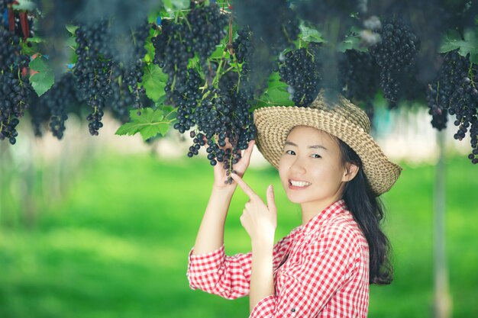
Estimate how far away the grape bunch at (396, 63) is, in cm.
282.7
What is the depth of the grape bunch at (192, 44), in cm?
265.6
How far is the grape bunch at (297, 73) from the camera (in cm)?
292.7
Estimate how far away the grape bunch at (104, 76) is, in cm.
278.2
